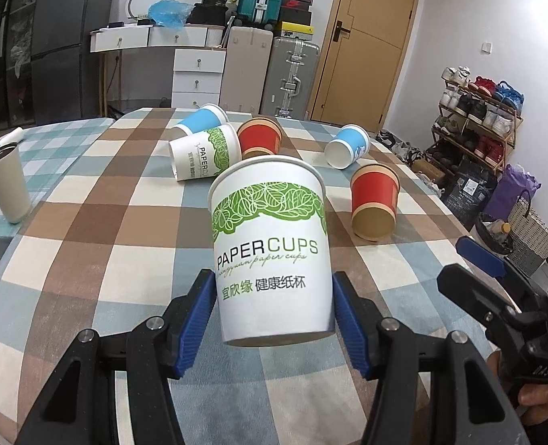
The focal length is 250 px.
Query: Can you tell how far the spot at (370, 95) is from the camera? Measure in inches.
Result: 91.2 inches
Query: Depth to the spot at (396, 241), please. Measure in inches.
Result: 12.3 inches
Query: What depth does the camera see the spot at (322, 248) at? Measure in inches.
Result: 4.5 inches
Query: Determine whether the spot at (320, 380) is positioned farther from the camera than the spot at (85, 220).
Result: Nope
